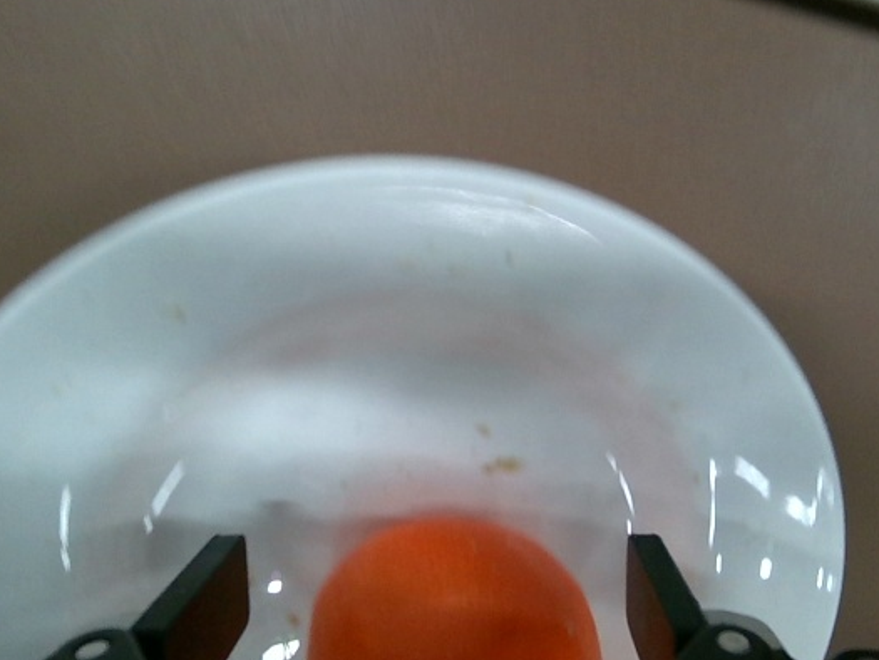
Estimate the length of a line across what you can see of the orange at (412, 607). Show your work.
Physical span ~ 6.7 cm
Endpoints: (315, 607), (588, 607)
Span in pixels = 588 - 315 = 273 px
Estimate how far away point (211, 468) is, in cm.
16.5
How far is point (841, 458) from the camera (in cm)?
20.1
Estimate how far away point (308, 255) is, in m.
0.15
